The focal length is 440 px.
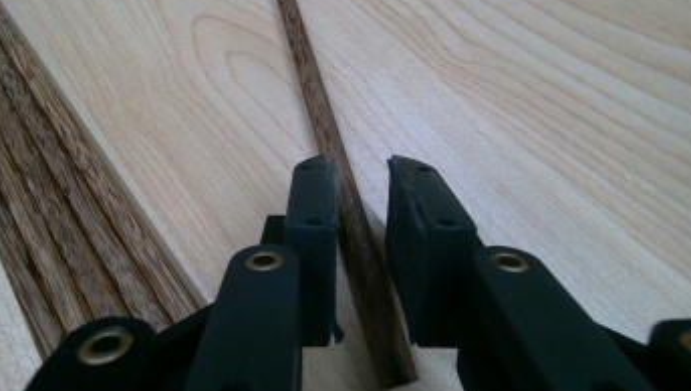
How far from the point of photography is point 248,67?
136mm

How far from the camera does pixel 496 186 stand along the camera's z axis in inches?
4.67

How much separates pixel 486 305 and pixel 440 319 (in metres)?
0.014

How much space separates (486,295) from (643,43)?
127 mm

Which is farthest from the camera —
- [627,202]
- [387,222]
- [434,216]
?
[627,202]

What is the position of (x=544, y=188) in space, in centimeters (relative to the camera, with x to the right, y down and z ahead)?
(5.3, -0.2, 11.8)

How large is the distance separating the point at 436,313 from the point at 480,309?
0.039 ft

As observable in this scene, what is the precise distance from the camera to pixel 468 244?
7.3 cm

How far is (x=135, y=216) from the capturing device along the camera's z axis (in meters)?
0.112

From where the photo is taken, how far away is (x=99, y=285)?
4.07 inches

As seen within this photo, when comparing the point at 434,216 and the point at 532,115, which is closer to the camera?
the point at 434,216

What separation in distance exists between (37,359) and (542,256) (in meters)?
0.120

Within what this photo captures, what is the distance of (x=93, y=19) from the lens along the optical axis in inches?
5.68

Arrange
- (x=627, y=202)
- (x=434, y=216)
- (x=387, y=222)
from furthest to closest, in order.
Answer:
1. (x=627, y=202)
2. (x=387, y=222)
3. (x=434, y=216)

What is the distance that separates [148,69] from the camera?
0.441 ft

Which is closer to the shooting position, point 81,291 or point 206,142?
point 81,291

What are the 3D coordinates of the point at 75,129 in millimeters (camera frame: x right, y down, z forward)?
(-79, -19, 123)

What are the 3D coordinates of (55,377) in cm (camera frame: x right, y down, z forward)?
(-3.4, 2.1, 5.0)

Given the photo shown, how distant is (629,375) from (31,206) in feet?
0.431

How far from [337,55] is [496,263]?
0.300ft

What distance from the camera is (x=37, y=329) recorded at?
9.9cm

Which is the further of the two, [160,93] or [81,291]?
[160,93]

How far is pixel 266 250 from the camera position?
0.071 metres
